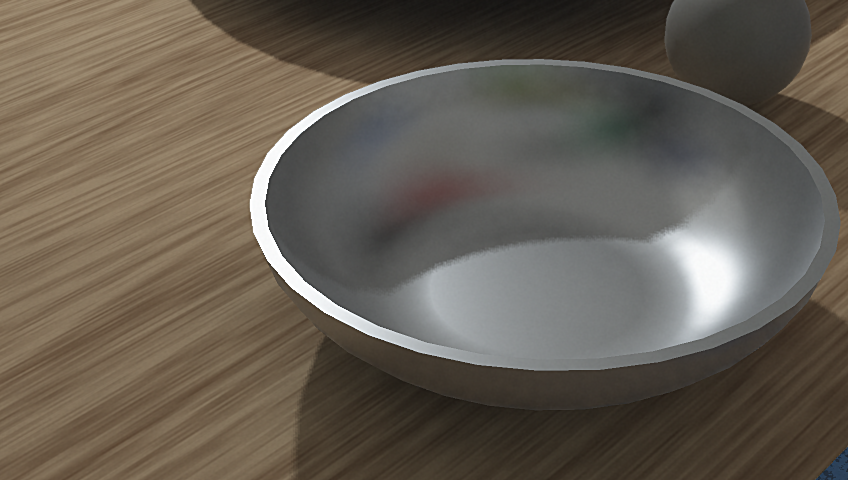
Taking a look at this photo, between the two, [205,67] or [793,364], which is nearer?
[793,364]

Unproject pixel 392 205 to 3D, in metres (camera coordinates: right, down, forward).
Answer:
(-0.007, -0.008, 0.304)

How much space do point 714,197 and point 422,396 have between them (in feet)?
0.28

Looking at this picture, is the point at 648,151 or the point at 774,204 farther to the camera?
the point at 648,151

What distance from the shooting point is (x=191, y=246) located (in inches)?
12.08

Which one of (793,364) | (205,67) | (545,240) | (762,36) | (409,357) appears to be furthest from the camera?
(205,67)

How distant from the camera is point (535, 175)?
1.036 feet

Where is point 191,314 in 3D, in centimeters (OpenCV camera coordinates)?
(-5.1, 1.6, 28.5)

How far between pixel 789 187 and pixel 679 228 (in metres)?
0.03

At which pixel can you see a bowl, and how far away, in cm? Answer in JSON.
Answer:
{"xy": [544, 230], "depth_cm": 30.3}

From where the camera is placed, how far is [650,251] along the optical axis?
0.29m

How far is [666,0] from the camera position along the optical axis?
42.1 centimetres

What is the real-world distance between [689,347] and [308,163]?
10.4 centimetres

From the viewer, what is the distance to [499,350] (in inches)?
10.49

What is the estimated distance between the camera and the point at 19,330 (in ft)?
0.92

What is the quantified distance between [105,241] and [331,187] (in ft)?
0.19

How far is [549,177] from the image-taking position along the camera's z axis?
0.32 metres

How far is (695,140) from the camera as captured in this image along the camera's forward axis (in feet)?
1.00
